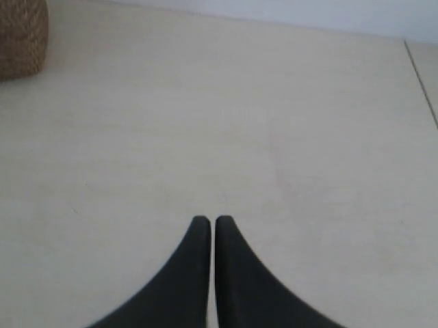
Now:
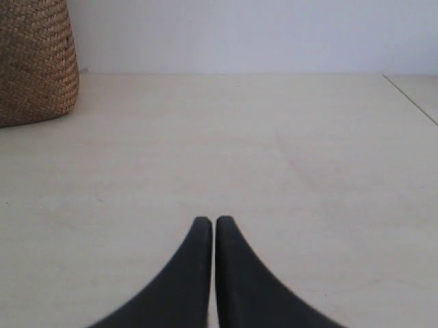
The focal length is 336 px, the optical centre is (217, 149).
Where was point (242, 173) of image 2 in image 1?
[225, 183]
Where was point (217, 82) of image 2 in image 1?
[214, 33]
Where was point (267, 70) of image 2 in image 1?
[273, 21]
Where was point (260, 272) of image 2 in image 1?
on the gripper
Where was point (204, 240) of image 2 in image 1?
on the gripper
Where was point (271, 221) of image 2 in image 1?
hidden
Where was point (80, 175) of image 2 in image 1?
[52, 170]
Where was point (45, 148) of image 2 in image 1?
[12, 126]
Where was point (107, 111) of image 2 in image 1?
[82, 71]
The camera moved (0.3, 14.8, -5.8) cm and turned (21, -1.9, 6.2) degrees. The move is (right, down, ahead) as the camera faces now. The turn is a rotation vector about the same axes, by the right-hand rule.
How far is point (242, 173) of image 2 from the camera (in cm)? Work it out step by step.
In image 1: (225, 183)
Lens distortion: small
With the camera's turn undone = (225, 183) rotated by (-21, 1.9, -6.2) degrees = (249, 317)
Disparity in y = 317 - 173 = 144 px
Pixels from centre = 317 - 149 = 168 px
Depth = (focal length * move down - pixels from centre * move ahead) / disparity = (336 * 14.8 - 168 * (-5.8)) / 144 = (4972.8 - (-974.4)) / 144 = 5947.2 / 144 = 41.3 cm
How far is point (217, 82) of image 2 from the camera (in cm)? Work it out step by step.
In image 1: (214, 33)
Lens distortion: small
With the camera's turn undone = (214, 33) rotated by (-21, 1.9, -6.2) degrees = (220, 161)
Disparity in y = 161 - 82 = 79 px
Pixels from centre = 161 - 149 = 12 px
Depth = (focal length * move down - pixels from centre * move ahead) / disparity = (336 * 14.8 - 12 * (-5.8)) / 79 = (4972.8 - (-69.6)) / 79 = 5042.4 / 79 = 63.8 cm
